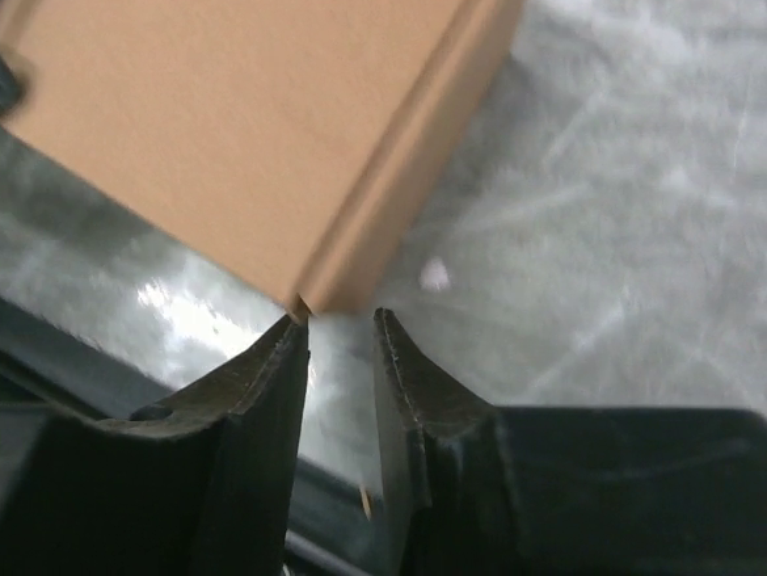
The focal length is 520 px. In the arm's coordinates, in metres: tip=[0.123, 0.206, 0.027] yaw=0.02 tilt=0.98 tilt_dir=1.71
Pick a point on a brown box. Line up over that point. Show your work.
Brown box: pixel (273, 100)
Going straight down, the gripper lands at: (353, 320)
Error right in the image: about -0.007 m
Error up in the image: about 0.051 m
Image right, in the arm's axes = (cos(yaw), sin(yaw)) = (cos(0.02), sin(0.02)) = (1.000, 0.020)
Image up, in the arm's axes = (-sin(yaw), cos(yaw)) = (-0.020, 1.000)
Move = error right * image right + error up * image up = -0.007 * (1.000, 0.020) + 0.051 * (-0.020, 1.000) = (-0.008, 0.051) m
Target = tip + move = (0.123, 0.206) + (-0.008, 0.051) = (0.115, 0.257) m
Distance to move = sqrt((-0.008)^2 + 0.051^2) = 0.052 m
Lined up already (within 0.02 m)? 0.052 >= 0.02, so no
